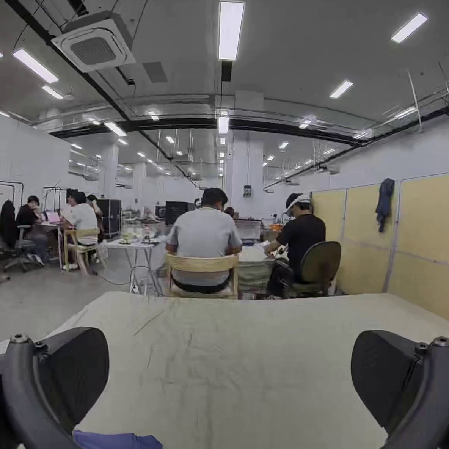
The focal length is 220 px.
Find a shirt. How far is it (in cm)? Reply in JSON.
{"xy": [303, 231], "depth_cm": 184.1}
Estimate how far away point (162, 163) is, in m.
7.775
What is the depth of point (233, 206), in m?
6.830
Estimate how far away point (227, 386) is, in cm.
55.9
